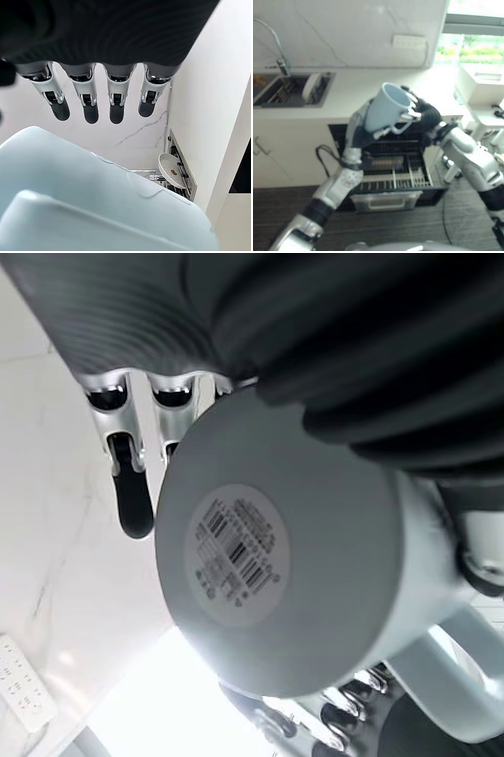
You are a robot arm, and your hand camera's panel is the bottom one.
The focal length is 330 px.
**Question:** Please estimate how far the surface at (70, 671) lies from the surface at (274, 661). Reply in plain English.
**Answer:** 829 mm or so.

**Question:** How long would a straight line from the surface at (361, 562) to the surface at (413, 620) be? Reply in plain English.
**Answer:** I'd say 22 mm.

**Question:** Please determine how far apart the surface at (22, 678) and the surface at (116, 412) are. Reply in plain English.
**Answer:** 766 mm

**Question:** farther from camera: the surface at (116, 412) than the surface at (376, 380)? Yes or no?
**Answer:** yes

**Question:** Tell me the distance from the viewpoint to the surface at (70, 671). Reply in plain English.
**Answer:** About 707 mm.

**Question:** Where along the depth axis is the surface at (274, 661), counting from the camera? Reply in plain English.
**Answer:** The depth is 84 mm.

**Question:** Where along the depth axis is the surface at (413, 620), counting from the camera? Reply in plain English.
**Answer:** I'd say 81 mm.

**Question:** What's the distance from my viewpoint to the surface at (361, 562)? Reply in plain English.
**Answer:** Roughly 74 mm from the viewpoint.

